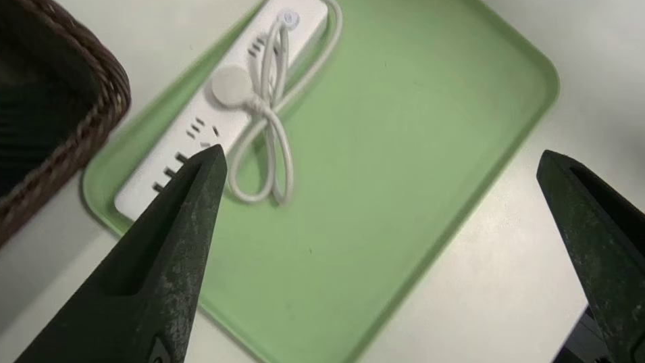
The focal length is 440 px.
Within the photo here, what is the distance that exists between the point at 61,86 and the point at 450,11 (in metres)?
0.358

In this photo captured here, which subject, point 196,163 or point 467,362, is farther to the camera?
point 467,362

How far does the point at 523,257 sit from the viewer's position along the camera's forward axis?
389mm

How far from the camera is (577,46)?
434 millimetres

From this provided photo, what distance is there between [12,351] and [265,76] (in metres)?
0.284

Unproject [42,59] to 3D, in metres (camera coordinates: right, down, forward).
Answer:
(-0.221, -0.097, 0.353)

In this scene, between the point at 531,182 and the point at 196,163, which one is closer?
the point at 196,163

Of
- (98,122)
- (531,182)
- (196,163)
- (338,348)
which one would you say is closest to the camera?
(196,163)

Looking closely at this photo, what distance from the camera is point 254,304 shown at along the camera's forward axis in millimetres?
359

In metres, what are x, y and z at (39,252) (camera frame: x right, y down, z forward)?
(-0.223, 0.056, 0.354)

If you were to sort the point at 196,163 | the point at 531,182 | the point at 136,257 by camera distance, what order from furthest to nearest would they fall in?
the point at 531,182 → the point at 196,163 → the point at 136,257

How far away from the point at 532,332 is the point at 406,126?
8.54 inches

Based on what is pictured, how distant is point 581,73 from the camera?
0.429 metres

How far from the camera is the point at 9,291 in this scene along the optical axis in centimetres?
34.7

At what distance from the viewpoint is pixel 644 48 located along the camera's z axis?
1.448 feet

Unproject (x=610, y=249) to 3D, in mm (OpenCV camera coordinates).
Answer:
(61, 14, 88)

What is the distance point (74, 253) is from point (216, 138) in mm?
146

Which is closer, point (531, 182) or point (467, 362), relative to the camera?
point (467, 362)

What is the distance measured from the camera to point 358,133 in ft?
1.290

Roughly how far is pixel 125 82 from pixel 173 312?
0.240 m

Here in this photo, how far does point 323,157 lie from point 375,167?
0.157 ft

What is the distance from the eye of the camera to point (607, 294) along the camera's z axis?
8.9 cm

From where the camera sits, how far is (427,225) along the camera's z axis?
0.384 meters
